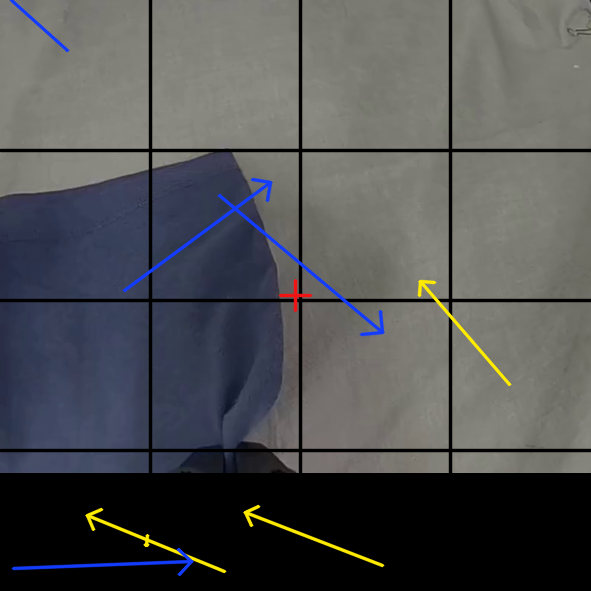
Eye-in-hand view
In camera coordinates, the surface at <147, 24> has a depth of 27.0 centimeters.
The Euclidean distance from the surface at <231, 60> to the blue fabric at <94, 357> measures 19.5 centimeters.
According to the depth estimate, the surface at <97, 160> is 20.7 centimeters from the camera.
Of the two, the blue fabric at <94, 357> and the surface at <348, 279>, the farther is the surface at <348, 279>.
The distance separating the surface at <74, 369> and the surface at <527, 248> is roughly 21.7 centimeters.
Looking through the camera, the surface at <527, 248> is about 20.2 centimeters away.
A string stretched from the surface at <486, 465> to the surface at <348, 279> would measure 10.2 centimeters.
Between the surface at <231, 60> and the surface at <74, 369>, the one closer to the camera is the surface at <74, 369>.
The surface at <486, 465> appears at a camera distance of 15.3 centimeters.
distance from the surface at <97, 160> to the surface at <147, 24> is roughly 13.0 centimeters
